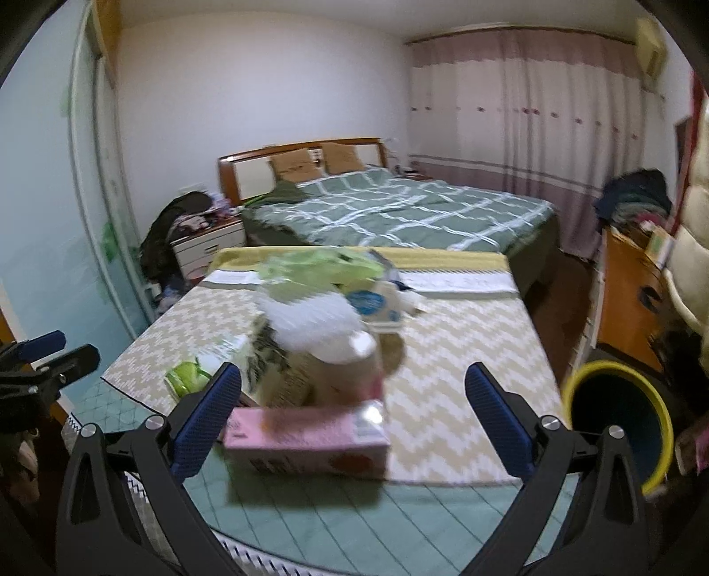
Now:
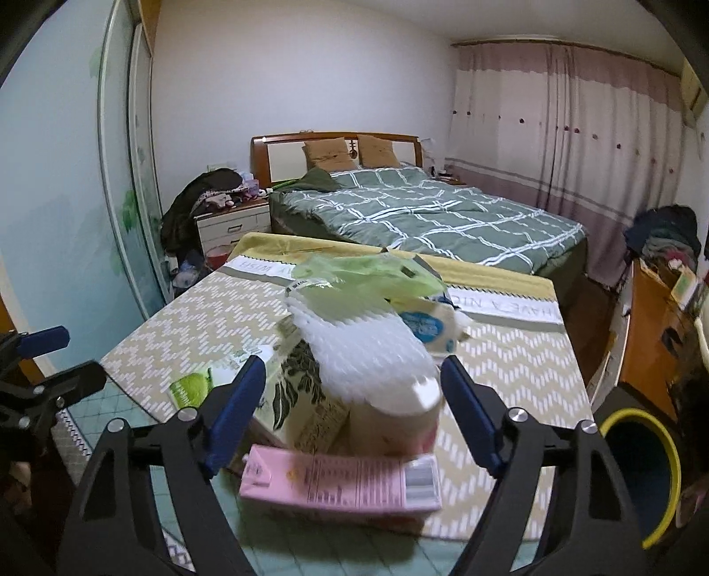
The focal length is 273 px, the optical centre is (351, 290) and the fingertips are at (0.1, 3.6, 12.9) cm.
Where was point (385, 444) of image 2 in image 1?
[337, 394]
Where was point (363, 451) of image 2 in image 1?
[322, 405]
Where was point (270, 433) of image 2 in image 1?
[247, 397]
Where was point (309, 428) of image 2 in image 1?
[278, 393]
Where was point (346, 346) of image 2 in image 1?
[293, 316]
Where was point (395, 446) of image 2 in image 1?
[345, 395]
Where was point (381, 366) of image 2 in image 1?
[318, 325]
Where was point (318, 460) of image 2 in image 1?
[284, 412]
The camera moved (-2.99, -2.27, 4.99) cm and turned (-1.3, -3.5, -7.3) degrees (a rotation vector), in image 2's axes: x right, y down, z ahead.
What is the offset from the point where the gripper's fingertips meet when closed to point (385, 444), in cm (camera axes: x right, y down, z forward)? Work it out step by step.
Same point in image 1: (337, 394)
Lens distortion: too large to triangulate
Depth: about 15.2 cm
Right of the camera: about 2.1 cm
Down from the camera: about 9.7 cm
From the fingertips = (right, down, depth) - fingertips = (2.1, 9.7, 15.2) - (0.1, 3.6, 12.9) = (2.0, 6.1, 2.3) cm
If I closed now, would that point be between the fingertips? no
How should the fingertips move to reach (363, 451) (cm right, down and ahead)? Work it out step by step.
Same point in image 1: (322, 405)
Lens distortion: too large to triangulate
Depth: about 17.4 cm
Right of the camera: about 0.9 cm
Down from the camera: about 11.7 cm
From the fingertips = (right, down, depth) - fingertips = (0.9, 11.7, 17.4) - (0.1, 3.6, 12.9) = (0.8, 8.1, 4.5) cm
If I closed now, would that point be between the fingertips? no
